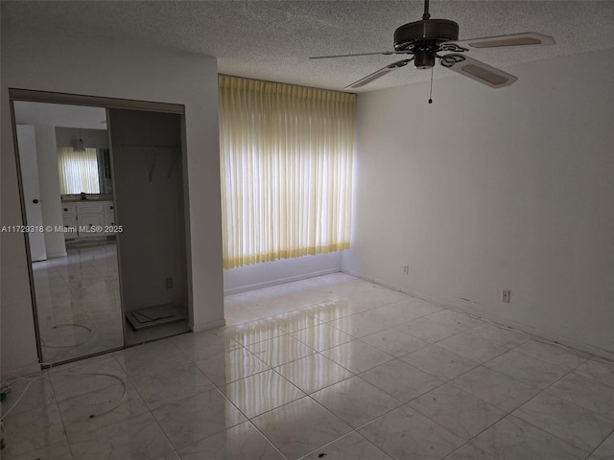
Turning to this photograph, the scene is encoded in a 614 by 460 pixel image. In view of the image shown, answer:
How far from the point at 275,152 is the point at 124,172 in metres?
1.69

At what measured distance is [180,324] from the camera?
3.79 metres

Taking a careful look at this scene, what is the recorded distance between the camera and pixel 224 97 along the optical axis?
13.9ft

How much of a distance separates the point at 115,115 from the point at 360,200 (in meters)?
3.07

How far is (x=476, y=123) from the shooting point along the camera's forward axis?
12.8 feet

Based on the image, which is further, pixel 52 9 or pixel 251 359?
pixel 251 359

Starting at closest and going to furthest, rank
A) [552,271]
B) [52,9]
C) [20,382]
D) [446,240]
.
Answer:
1. [52,9]
2. [20,382]
3. [552,271]
4. [446,240]

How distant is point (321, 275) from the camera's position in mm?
5605

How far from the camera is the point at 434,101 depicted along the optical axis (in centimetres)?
429

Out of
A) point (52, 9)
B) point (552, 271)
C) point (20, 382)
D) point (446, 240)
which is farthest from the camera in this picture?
point (446, 240)

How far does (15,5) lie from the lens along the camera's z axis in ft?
7.43

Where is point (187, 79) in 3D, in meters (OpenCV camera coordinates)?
(-0.99, -1.25, 3.31)

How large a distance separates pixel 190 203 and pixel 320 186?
2.08 m

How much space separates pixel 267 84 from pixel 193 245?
6.78 feet

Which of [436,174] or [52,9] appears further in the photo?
[436,174]

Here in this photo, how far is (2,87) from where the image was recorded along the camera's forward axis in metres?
2.61

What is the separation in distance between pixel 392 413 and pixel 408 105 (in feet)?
11.0

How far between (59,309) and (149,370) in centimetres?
86

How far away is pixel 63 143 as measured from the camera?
9.82 ft

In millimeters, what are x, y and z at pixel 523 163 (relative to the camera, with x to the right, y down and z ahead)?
(1938, -597, 3588)

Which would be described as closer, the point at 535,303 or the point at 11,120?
the point at 11,120

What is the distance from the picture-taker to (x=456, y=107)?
13.4 ft

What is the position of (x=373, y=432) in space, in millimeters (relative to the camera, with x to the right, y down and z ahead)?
(387, 1178, 2326)
